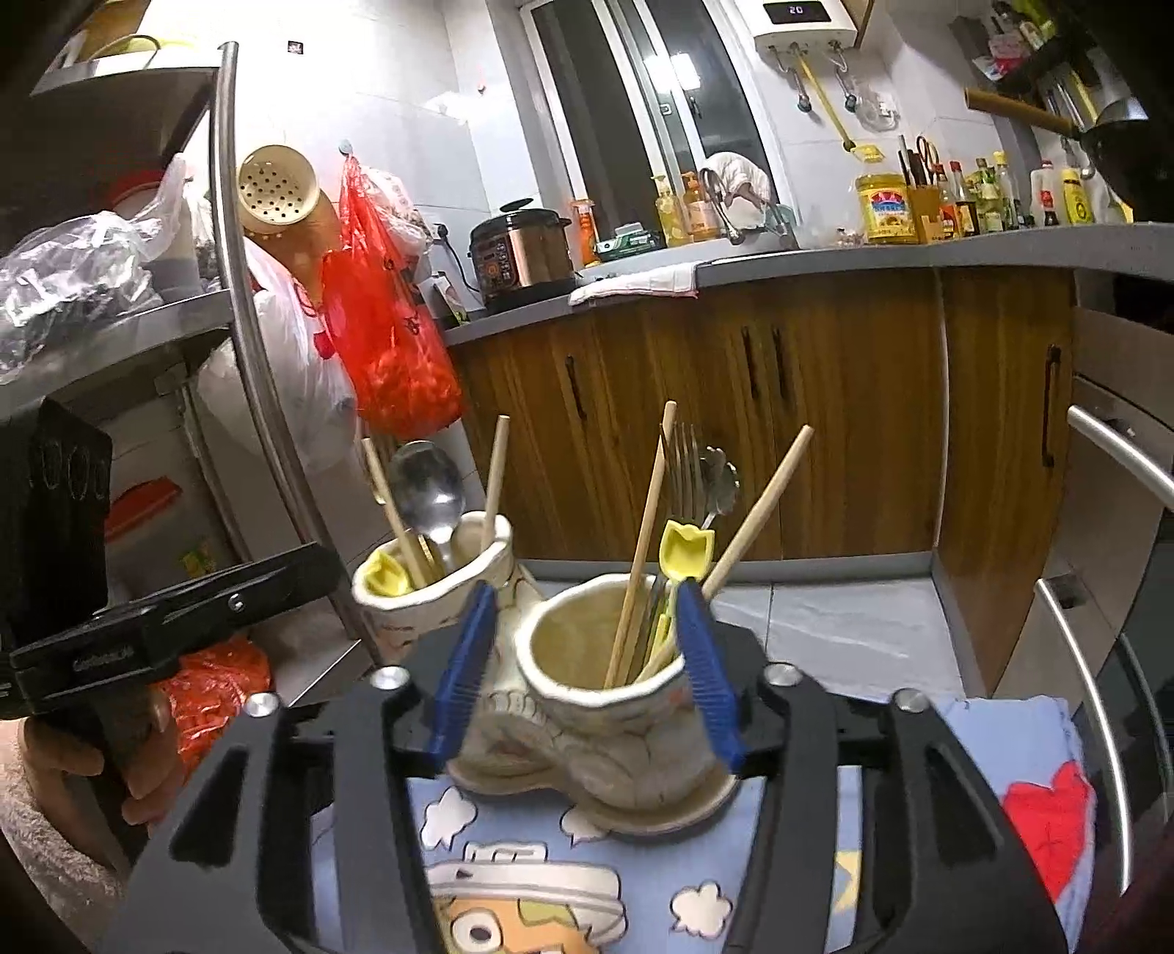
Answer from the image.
Which is nearest the camera out of the yellow utensil at (x=385, y=577) and the pressure cooker?
Answer:
The yellow utensil
Okay, and how long is the steel spoon at (x=422, y=475)? Round it.
Answer:
6 cm
